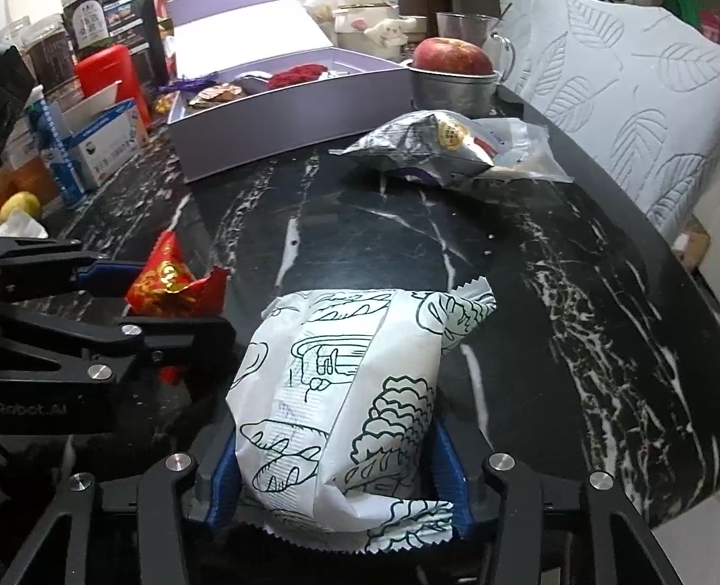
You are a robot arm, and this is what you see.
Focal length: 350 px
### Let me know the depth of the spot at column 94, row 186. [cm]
30.4

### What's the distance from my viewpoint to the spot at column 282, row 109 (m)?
0.263

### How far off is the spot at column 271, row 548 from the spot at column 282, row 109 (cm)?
29.6

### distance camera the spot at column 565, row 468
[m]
0.104

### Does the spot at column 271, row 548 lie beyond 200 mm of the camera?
Nope

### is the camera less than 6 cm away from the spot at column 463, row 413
Nope

